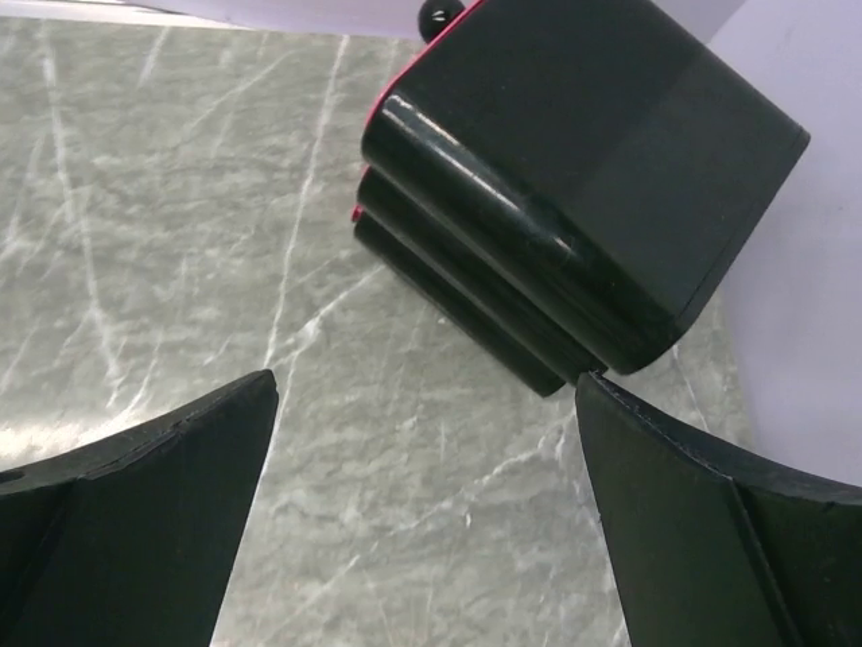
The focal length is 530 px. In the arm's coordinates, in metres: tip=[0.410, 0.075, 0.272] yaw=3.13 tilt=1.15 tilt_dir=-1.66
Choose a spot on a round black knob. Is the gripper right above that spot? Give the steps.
Round black knob: at (433, 26)
Going straight down, the gripper lands at: (378, 435)
Offset right in the image ≈ 0.016 m
Offset up in the image ≈ 0.224 m
Image right, in the arm's axes = (cos(yaw), sin(yaw)) = (cos(3.13), sin(3.13)) = (-1.000, 0.012)
Image up, in the arm's axes = (-sin(yaw), cos(yaw)) = (-0.012, -1.000)
Move = offset right × image right + offset up × image up = 0.016 × (-1.000, 0.012) + 0.224 × (-0.012, -1.000) = (-0.019, -0.224) m
Target = tip + move = (0.410, 0.075) + (-0.019, -0.224) = (0.391, -0.149) m
Distance to move = √((-0.019)² + (-0.224)²) = 0.225 m
Lined up (within 0.02 m)? 0.225 ≥ 0.02, so no
